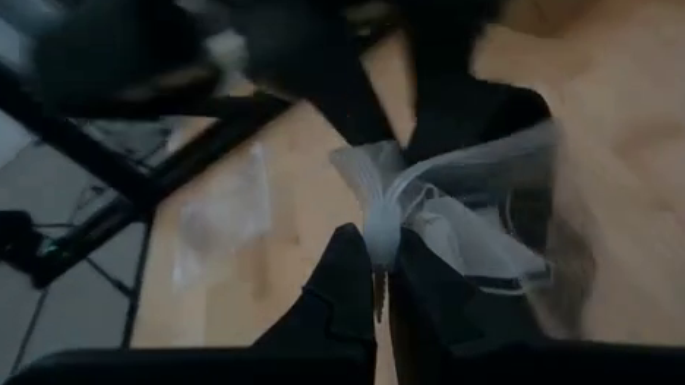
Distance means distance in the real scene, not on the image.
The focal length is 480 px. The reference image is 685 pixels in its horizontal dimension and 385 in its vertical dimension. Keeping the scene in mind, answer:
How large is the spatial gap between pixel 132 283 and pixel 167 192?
0.490ft

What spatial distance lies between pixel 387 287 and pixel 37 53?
0.353ft

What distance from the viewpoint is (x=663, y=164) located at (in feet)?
0.998

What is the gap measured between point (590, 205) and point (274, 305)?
0.887ft

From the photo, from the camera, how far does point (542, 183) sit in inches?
5.37

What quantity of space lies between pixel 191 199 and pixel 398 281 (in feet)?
2.017

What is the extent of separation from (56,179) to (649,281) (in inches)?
163.17

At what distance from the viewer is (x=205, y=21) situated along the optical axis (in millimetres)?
140

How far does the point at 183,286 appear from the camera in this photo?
53.8 cm

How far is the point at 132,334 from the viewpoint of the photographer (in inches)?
21.33

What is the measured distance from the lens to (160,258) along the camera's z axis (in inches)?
23.93

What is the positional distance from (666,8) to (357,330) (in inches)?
17.06

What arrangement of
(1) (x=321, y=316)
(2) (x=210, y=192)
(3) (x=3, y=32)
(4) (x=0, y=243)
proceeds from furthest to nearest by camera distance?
(3) (x=3, y=32)
(4) (x=0, y=243)
(2) (x=210, y=192)
(1) (x=321, y=316)

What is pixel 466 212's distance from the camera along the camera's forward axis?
0.125m

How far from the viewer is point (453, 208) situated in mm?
125

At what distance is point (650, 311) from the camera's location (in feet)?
0.864

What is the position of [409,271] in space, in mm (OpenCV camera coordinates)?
(11, 13, 81)

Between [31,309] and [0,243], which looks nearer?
[0,243]

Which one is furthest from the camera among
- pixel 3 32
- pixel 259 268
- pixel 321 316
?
pixel 3 32

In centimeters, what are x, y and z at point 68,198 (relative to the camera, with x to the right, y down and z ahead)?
(-189.9, 4.1, 320.5)

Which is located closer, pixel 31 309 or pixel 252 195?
pixel 252 195

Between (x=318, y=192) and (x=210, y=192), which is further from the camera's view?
(x=210, y=192)

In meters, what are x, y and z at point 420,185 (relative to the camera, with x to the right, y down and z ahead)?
(0.020, -0.002, 0.123)
